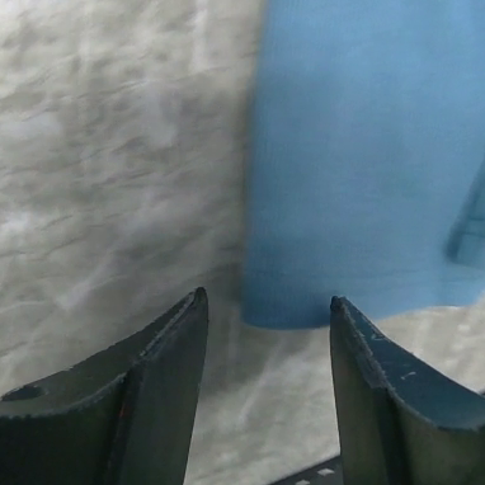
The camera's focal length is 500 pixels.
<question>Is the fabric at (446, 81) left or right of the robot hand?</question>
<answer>In this image, the fabric at (446, 81) sits on the gripper's right.</answer>
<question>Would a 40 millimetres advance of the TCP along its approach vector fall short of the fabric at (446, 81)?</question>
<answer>Yes</answer>
